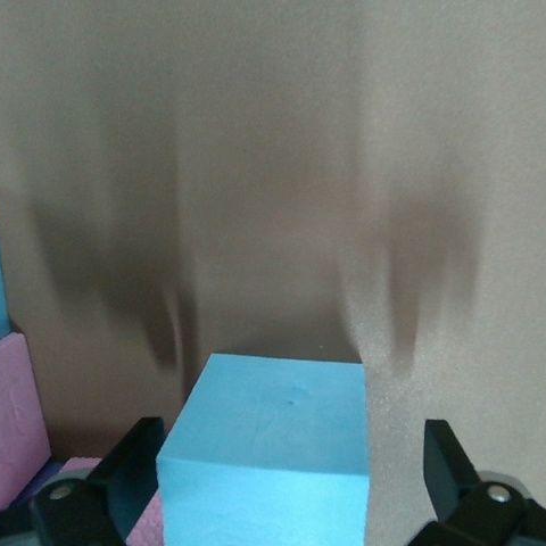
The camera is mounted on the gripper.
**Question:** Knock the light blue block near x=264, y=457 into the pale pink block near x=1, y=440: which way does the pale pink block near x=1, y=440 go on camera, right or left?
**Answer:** left

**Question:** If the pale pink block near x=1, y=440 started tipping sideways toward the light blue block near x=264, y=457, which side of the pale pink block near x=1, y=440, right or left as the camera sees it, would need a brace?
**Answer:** right

